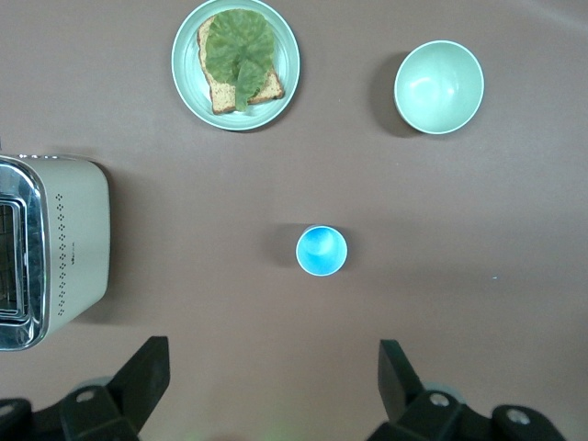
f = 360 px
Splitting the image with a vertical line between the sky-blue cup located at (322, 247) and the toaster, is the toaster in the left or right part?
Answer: Left
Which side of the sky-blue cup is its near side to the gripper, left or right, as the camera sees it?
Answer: Left
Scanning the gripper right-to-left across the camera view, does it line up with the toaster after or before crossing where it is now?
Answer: After
